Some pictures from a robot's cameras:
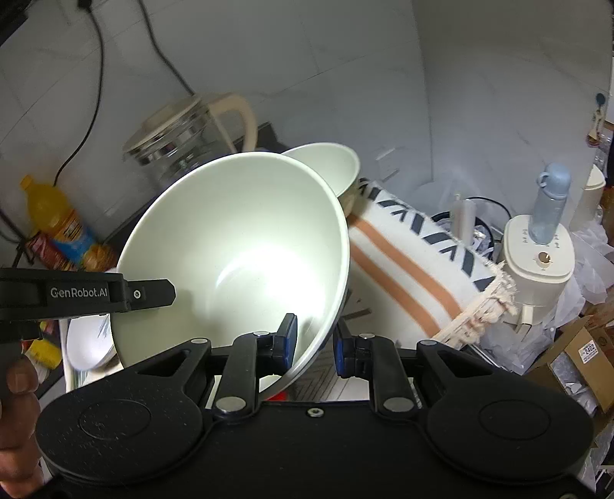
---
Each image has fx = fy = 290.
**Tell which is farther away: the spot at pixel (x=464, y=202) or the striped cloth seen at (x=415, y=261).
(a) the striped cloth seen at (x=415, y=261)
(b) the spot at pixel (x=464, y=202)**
(b) the spot at pixel (x=464, y=202)

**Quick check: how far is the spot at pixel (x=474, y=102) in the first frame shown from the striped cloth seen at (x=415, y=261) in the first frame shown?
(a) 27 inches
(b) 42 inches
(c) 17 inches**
(a) 27 inches

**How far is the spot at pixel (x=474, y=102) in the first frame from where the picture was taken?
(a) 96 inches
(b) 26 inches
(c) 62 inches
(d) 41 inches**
(b) 26 inches

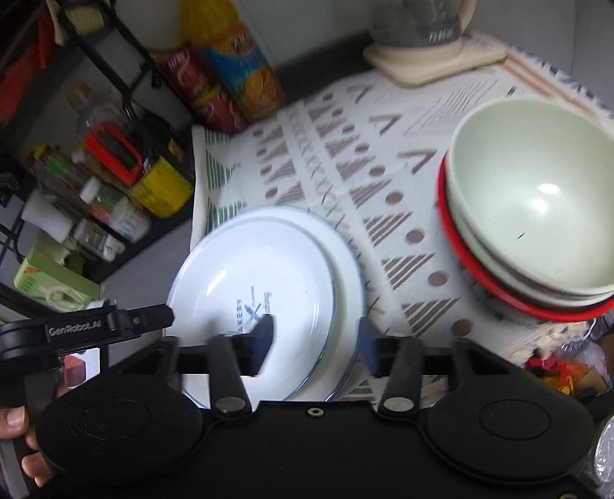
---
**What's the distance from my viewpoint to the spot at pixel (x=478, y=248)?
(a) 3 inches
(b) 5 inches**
(b) 5 inches

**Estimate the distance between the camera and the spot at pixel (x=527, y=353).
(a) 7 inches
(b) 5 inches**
(a) 7 inches

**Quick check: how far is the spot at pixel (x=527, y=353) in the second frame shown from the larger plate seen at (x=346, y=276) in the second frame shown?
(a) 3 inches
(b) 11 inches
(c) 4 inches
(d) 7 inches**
(d) 7 inches

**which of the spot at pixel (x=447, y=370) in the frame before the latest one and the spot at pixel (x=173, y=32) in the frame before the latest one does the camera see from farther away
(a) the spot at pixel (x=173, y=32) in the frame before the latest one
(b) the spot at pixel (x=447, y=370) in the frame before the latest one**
(a) the spot at pixel (x=173, y=32) in the frame before the latest one

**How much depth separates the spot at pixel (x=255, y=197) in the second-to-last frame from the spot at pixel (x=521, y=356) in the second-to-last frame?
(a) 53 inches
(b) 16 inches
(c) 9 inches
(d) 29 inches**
(b) 16 inches

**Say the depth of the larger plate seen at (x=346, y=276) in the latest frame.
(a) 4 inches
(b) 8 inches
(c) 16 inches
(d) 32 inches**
(b) 8 inches

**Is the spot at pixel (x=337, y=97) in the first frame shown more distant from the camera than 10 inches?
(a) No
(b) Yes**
(b) Yes

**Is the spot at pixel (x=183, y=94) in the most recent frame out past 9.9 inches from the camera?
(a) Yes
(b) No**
(a) Yes

